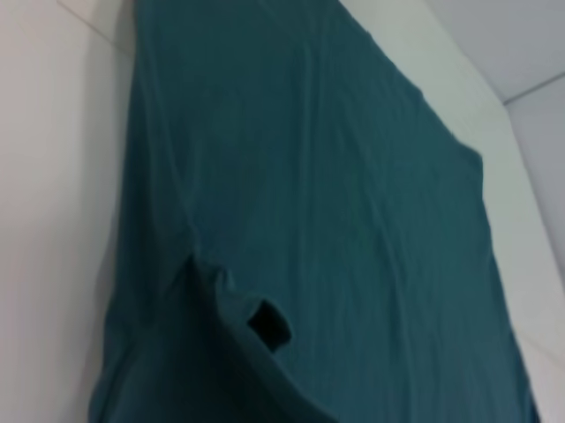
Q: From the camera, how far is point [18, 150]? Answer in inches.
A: Roughly 9.0 inches
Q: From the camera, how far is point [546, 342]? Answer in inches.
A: Roughly 26.0 inches
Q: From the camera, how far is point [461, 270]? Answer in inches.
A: Roughly 21.2 inches
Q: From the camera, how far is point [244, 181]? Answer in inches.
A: Roughly 13.1 inches
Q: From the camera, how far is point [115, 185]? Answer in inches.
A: Roughly 10.2 inches
